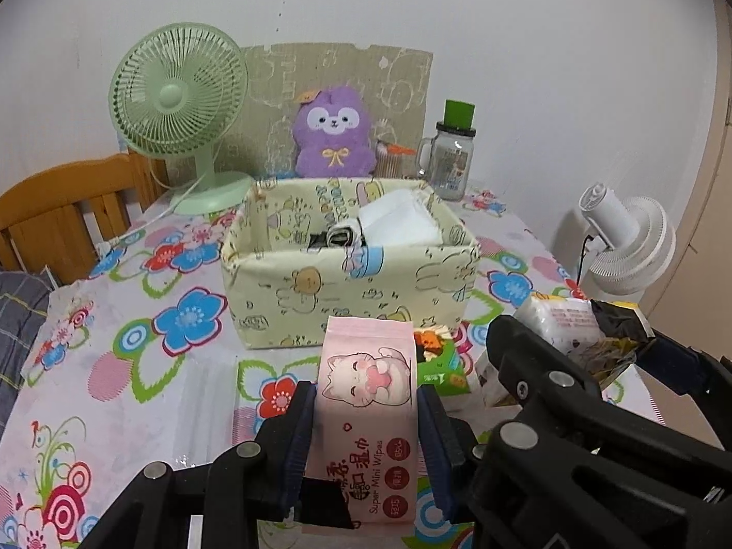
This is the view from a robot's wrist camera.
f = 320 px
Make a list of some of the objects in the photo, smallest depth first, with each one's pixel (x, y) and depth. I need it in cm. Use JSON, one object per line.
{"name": "clear plastic bag", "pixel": [204, 431], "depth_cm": 20.8}
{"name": "cartoon fabric storage box", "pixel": [281, 291], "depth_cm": 22.4}
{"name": "green snack package", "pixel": [439, 365], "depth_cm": 23.8}
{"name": "green desk fan", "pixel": [174, 94], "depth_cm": 29.8}
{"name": "purple plush toy", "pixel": [331, 131], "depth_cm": 48.1}
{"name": "glass jar", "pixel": [447, 169], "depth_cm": 51.6}

